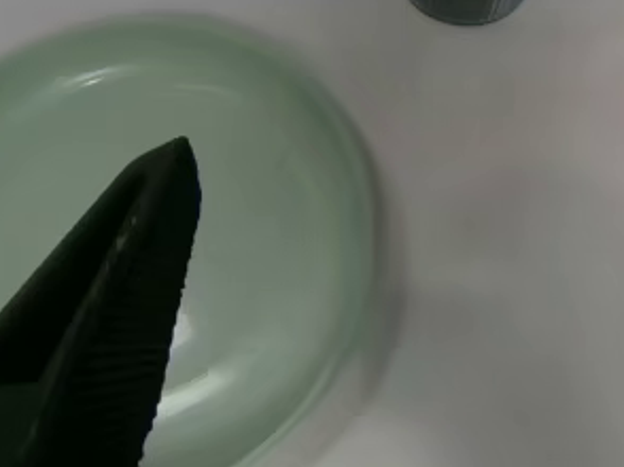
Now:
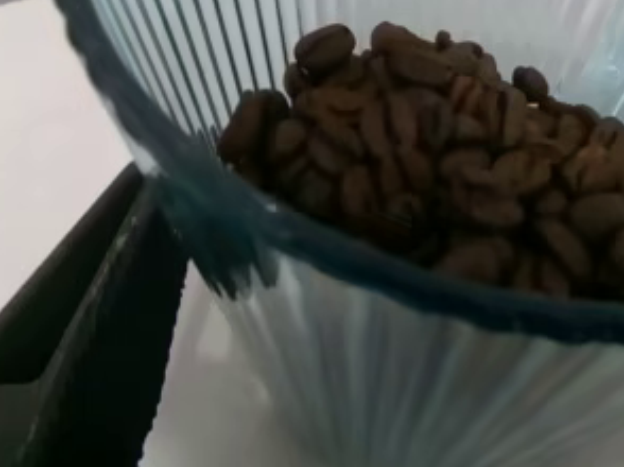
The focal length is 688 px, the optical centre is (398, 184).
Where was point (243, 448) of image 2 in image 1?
[394, 11]
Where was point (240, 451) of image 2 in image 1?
[394, 12]
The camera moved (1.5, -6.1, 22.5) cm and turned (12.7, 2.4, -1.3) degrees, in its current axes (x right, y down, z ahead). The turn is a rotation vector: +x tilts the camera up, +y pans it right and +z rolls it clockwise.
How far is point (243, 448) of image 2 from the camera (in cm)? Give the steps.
Match in image 1: (394, 11)
Lens distortion: small
With the camera's turn undone = (394, 11) rotated by (-12.7, -2.4, 1.3) degrees = (368, 167)
Parallax in y = 167 - 448 = -281 px
Pixels from centre = 167 - 184 = -17 px
Depth = (focal length · move down - pixels from centre · move ahead) / parallax = (688 · (-6.1) - (-17) · 22.5) / (-281) = (-4196.8 - (-382.5)) / (-281) = -3814.3 / (-281) = 13.6 cm
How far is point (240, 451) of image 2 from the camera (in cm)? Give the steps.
Match in image 1: (394, 12)
Lens distortion: small
With the camera's turn undone = (394, 12) rotated by (-12.7, -2.4, 1.3) degrees = (368, 168)
Parallax in y = 168 - 451 = -283 px
Pixels from centre = 168 - 184 = -16 px
Depth = (focal length · move down - pixels from centre · move ahead) / parallax = (688 · (-6.1) - (-16) · 22.5) / (-283) = (-4196.8 - (-360)) / (-283) = -3836.8 / (-283) = 13.6 cm
